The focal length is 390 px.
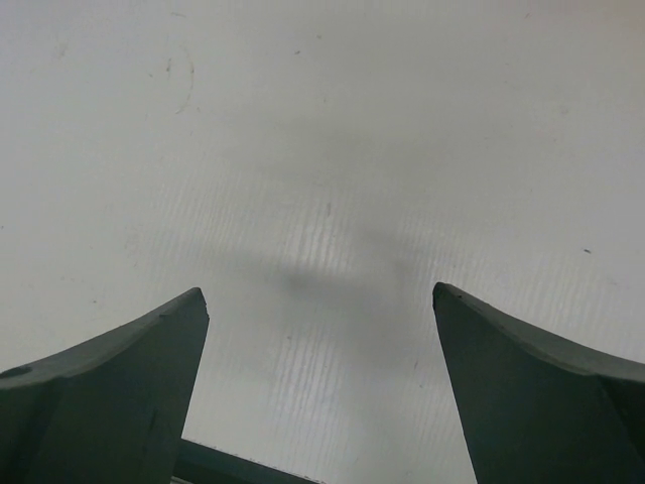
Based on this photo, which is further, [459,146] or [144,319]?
[459,146]

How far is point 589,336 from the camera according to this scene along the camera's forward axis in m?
0.230

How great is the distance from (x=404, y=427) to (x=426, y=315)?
71 millimetres

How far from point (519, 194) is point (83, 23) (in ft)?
1.035

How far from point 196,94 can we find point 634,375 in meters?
0.266

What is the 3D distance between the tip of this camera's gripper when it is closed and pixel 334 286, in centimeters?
9.7

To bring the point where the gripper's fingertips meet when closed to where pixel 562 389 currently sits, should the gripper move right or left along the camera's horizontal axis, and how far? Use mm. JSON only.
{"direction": "right", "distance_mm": 45}

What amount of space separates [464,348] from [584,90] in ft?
0.672

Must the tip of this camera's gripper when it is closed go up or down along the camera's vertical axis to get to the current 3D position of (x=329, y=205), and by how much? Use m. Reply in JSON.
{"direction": "up", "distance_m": 0.045}

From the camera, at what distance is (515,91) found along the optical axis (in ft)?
0.774

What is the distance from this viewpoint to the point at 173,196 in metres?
0.257

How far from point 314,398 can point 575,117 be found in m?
0.236

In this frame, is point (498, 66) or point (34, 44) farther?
point (34, 44)

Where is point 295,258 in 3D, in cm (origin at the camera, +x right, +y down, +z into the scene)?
(-1.7, 0.6, 24.9)

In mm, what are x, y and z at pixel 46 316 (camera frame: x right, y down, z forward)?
(-190, 46, 267)

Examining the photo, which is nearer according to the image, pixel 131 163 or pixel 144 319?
pixel 144 319

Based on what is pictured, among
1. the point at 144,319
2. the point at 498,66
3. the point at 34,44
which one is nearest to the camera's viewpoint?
the point at 144,319

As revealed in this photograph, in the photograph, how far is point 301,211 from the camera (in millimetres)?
249

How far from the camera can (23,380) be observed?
6.8 centimetres

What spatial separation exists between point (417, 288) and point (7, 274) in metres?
0.280

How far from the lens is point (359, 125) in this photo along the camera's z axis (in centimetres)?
24.5

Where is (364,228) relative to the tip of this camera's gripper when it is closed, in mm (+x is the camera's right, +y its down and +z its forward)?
(27, -30, 95)

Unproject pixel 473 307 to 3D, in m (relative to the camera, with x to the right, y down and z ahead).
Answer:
(0.044, 0.017, 0.115)

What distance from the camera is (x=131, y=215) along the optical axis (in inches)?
10.26

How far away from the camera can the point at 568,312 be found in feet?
0.760

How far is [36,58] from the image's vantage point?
27.1 cm

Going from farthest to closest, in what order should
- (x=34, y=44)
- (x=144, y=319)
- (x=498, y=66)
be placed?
1. (x=34, y=44)
2. (x=498, y=66)
3. (x=144, y=319)
